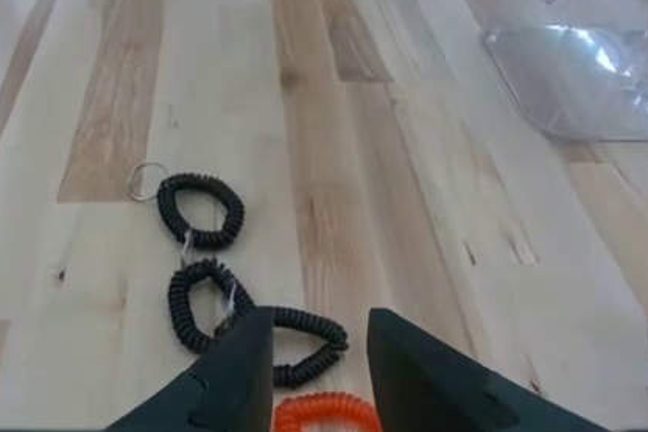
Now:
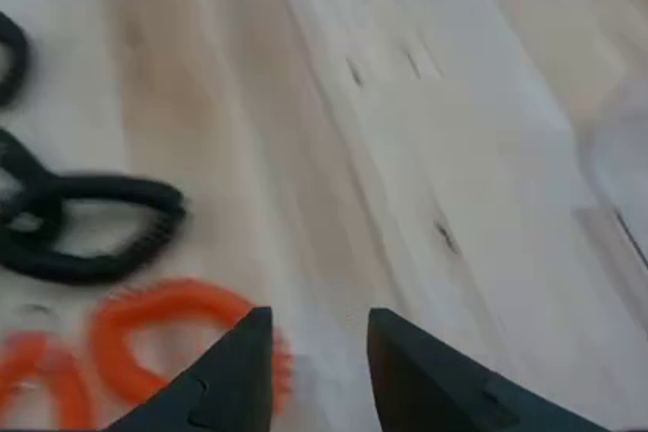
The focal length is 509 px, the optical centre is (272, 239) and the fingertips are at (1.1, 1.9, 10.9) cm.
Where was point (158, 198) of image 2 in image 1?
[325, 330]
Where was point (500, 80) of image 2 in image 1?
[586, 271]
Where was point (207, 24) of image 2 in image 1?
[362, 204]
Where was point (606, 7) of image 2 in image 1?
out of view
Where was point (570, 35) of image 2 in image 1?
[646, 239]
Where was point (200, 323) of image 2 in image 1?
[351, 428]
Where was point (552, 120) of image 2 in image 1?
[628, 308]
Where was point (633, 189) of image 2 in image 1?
out of view
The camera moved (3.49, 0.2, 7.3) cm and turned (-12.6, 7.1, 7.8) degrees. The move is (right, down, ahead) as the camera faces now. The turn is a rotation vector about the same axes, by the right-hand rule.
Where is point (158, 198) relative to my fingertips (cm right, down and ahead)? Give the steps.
In image 1: (325, 330)
Lens distortion: small
Corrected for the turn = (325, 330) rotated by (12.6, -7.1, -7.8) degrees = (265, 214)
Disparity in x = 265 - 158 = 107 px
Pixels from centre = 265 - 272 = -7 px
Depth = (focal length * move right - pixels from centre * move ahead) / disparity = (509 * 3.49 - (-7) * 7.3) / 107 = (1776.41 - (-51.1)) / 107 = 1827.51 / 107 = 17.1 cm
Right of the camera = (x - centre x) * depth / focal length = (158 - 272) * 17.1 / 509 = -3.8 cm
Down from the camera = (y - centre y) * depth / focal length = (198 - 239) * 17.1 / 509 = -1.4 cm
From the fingertips = (right, down, depth) - fingertips = (-3.8, -1.4, 17.1) - (1.1, 1.9, 10.9) = (-4.9, -3.3, 6.2) cm
If I closed now, would that point be between the fingertips? no
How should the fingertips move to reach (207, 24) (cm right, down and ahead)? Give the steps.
In image 1: (362, 204)
Lens distortion: small
Corrected for the turn = (362, 204) rotated by (12.6, -7.1, -7.8) degrees = (287, 81)
Disparity in x = 287 - 207 = 80 px
Pixels from centre = 287 - 272 = 15 px
Depth = (focal length * move right - pixels from centre * move ahead) / disparity = (509 * 3.49 - 15 * 7.3) / 80 = (1776.41 - 109.5) / 80 = 1666.91 / 80 = 20.8 cm
Right of the camera = (x - centre x) * depth / focal length = (207 - 272) * 20.8 / 509 = -2.7 cm
Down from the camera = (y - centre y) * depth / focal length = (24 - 239) * 20.8 / 509 = -8.8 cm
From the fingertips = (right, down, depth) - fingertips = (-2.7, -8.8, 20.8) - (1.1, 1.9, 10.9) = (-3.8, -10.7, 9.9) cm
If I closed now, would that point be between the fingertips? no
